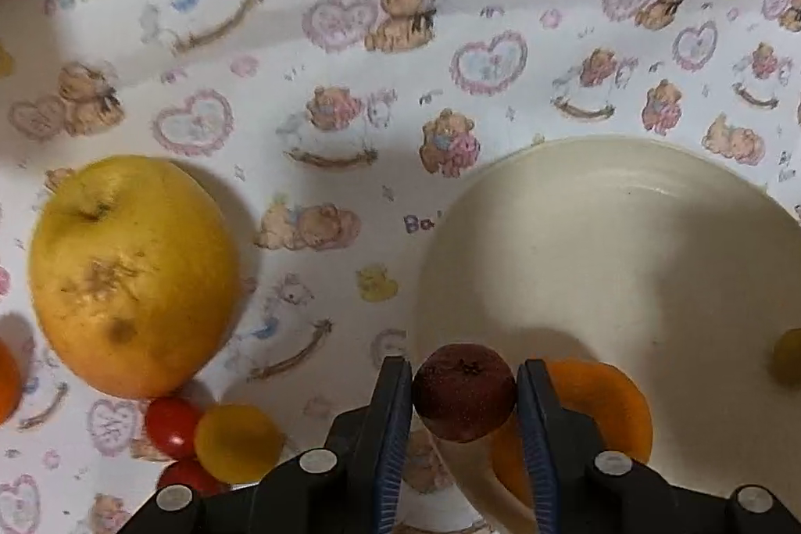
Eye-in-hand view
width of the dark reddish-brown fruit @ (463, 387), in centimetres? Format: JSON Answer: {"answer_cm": 2.6}
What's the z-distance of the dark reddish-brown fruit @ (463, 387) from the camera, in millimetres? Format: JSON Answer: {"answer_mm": 118}
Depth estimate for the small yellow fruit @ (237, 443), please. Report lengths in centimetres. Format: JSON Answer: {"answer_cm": 13.6}
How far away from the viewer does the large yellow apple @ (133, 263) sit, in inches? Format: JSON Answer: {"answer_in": 4.8}
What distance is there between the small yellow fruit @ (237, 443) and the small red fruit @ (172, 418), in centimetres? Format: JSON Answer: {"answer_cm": 3.0}
